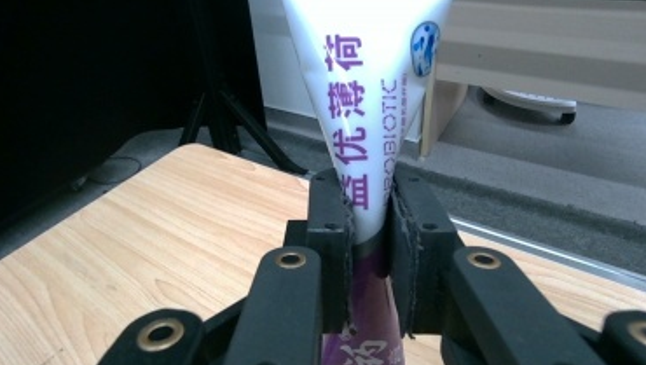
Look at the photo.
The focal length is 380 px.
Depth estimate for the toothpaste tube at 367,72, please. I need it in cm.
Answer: 7.7
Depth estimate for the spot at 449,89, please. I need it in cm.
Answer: 144.0
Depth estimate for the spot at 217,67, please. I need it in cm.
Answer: 132.1
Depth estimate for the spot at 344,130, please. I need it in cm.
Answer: 8.2
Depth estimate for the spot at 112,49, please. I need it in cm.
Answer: 129.5
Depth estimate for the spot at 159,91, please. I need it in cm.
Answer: 151.0
